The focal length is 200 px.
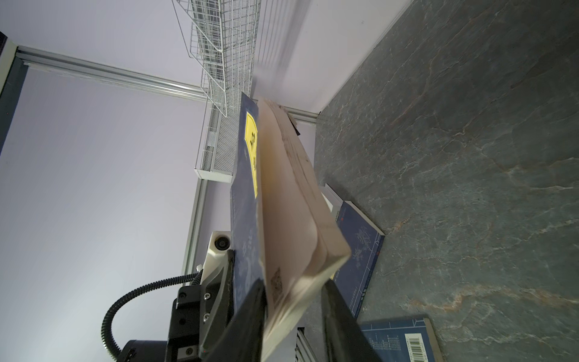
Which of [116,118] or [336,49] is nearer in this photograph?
[336,49]

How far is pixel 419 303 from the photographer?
0.27 meters

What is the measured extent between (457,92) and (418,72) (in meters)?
0.09

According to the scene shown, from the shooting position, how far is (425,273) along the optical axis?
270 mm

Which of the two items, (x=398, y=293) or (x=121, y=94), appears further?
(x=121, y=94)

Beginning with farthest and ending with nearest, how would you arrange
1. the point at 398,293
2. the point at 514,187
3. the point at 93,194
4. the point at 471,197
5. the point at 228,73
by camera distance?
the point at 93,194
the point at 228,73
the point at 398,293
the point at 471,197
the point at 514,187

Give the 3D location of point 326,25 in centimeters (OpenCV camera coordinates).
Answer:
(7.6, -31.3, 45.6)

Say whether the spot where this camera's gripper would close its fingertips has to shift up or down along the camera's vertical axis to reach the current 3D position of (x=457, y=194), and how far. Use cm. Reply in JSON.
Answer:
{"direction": "up", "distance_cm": 2.7}

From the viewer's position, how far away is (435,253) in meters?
0.26

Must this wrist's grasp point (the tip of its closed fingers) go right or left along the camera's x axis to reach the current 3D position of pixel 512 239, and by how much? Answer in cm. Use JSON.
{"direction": "right", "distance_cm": 20.6}

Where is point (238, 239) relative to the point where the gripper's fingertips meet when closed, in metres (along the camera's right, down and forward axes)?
(-0.049, 0.006, 0.095)

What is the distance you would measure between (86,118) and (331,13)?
773 mm

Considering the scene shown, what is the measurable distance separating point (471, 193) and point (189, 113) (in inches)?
30.45

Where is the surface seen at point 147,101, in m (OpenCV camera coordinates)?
(-0.490, -0.231, 0.687)

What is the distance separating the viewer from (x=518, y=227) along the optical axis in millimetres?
186

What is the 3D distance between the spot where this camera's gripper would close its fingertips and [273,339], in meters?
0.02

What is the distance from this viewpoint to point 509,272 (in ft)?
0.62

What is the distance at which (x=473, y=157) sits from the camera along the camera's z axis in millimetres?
232

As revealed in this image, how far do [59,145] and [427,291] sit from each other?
38.02 inches

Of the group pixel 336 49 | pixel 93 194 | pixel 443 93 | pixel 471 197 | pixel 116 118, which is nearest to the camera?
pixel 471 197

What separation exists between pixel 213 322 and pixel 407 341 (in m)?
0.25

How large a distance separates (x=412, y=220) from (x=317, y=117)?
0.55 meters

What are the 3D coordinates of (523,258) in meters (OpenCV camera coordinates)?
(0.206, 0.071, 0.181)

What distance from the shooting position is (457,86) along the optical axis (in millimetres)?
260

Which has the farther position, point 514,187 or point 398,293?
point 398,293

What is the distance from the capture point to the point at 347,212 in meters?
0.45

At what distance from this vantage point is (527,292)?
0.18m
